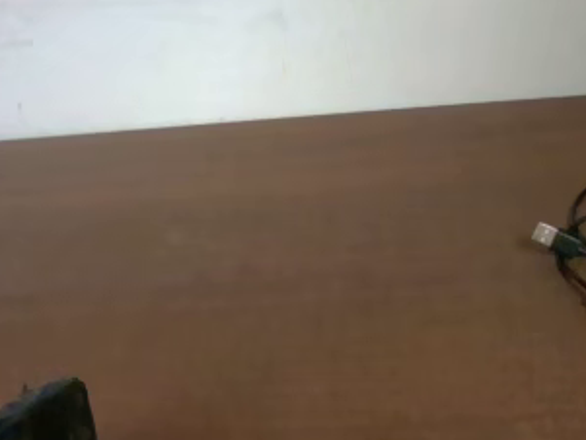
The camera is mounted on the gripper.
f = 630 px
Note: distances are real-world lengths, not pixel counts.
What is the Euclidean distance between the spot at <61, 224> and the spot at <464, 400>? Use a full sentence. The spot at <464, 400> lies at a distance from the spot at <61, 224> of about 0.342m.
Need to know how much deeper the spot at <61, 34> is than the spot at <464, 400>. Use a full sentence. Compared with the spot at <464, 400>, the spot at <61, 34> is farther from the lens by 0.311m.
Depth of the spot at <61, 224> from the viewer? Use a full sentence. The spot at <61, 224> is at a depth of 0.515m.
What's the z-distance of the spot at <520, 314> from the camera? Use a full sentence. The spot at <520, 314> has a depth from the camera of 0.346m.
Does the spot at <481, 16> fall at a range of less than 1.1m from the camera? Yes.
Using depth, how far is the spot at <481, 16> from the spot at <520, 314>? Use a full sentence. The Euclidean distance from the spot at <481, 16> to the spot at <520, 314> measures 0.323m.
